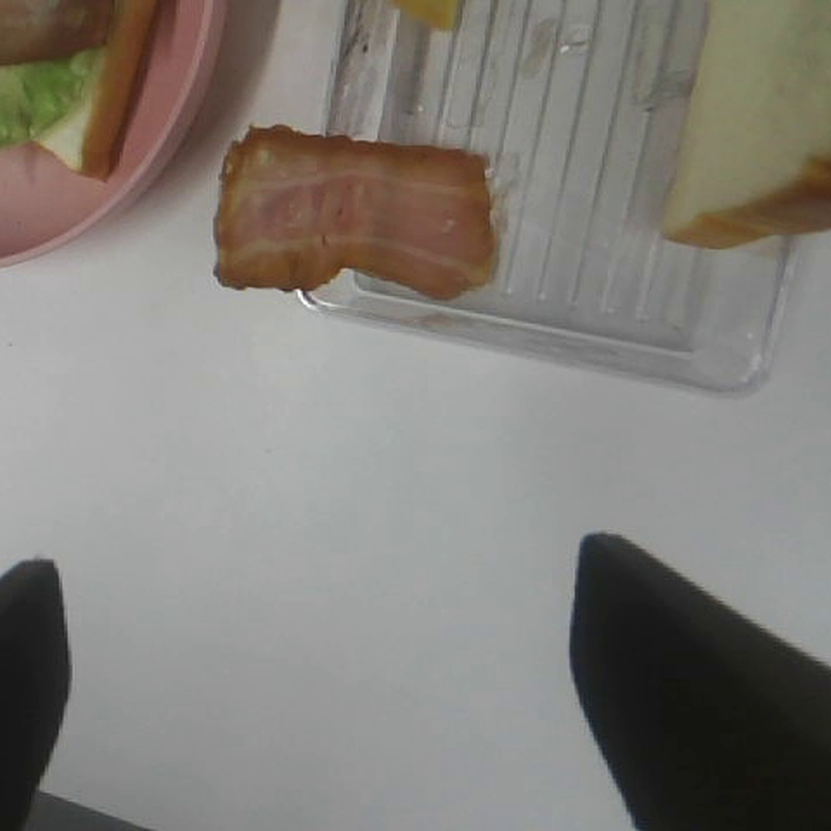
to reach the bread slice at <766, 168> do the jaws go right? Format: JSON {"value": true}
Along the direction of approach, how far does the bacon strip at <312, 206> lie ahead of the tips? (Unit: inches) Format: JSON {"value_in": 5.5}
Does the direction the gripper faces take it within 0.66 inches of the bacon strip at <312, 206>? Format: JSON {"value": false}
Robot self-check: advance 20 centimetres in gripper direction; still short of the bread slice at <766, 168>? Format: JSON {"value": false}
